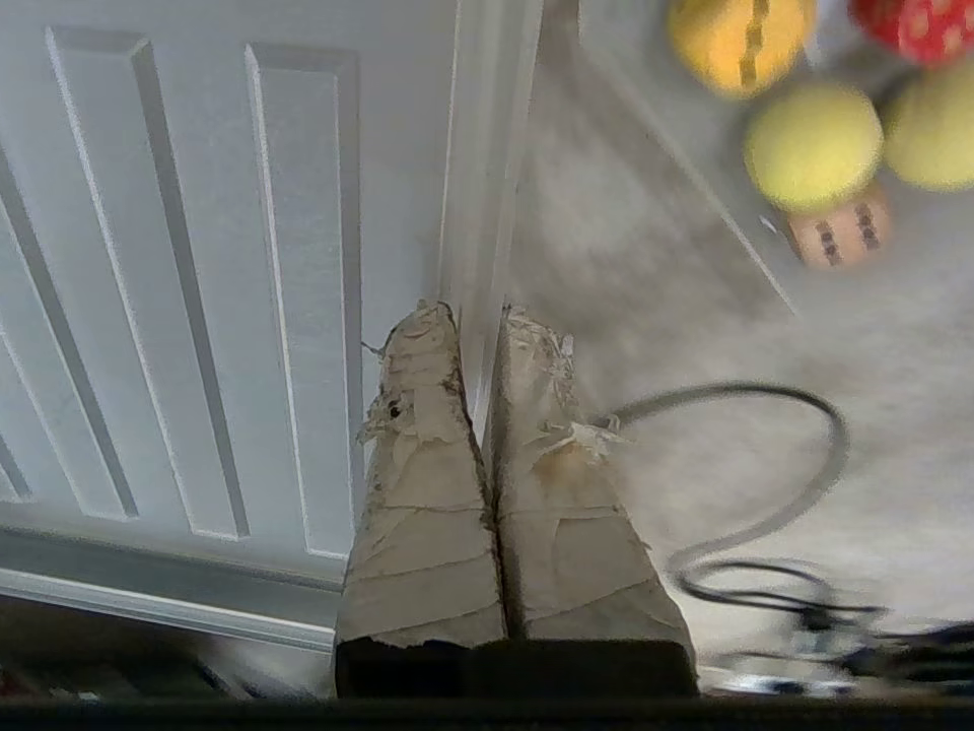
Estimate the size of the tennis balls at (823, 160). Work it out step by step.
Actual span ≈ 6.7 cm
Opposite edges: (780, 94), (847, 197)
Apparent span = √((847 − 780)² + (197 − 94)²) = 123 px
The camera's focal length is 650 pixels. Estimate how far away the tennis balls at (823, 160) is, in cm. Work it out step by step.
Distance = focal length × actual span / apparent span = 650 × 6.7 / 123 = 35.4 cm
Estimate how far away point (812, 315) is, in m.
0.475
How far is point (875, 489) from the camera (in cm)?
64.0
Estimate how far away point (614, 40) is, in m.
0.343
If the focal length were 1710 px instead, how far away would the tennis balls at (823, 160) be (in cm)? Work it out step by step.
Distance = focal length × actual span / apparent span = 1710 × 6.7 / 123 = 93.1 cm
